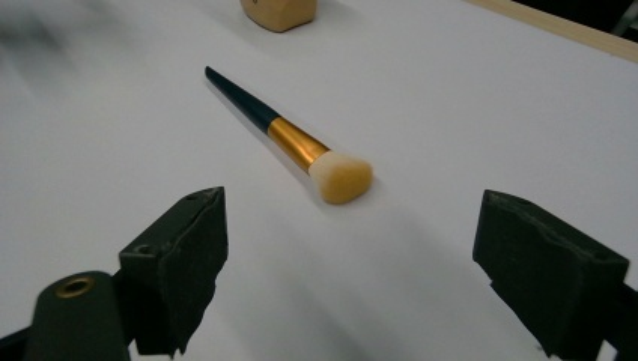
1. Between the spot at pixel [575, 248] and the spot at pixel [279, 137], how far is it?
A. 0.084 m
B. 0.391 m
C. 0.039 m
D. 0.182 m
D.
2. is the spot at pixel [440, 60] nearer to camera compared to the spot at pixel [620, 251]
A. No
B. Yes
A.
3. Tell me the distance from the viewpoint to the spot at pixel [575, 248].
A. 0.018 m
B. 0.066 m
C. 0.035 m
B.
4. 0.3 m: is the spot at pixel [279, 137] farther than that from the camera?
A. Yes
B. No
B.
5. Give the depth of the spot at pixel [54, 200] relative to the camera.
A. 0.047 m
B. 0.078 m
C. 0.211 m
D. 0.128 m
C.
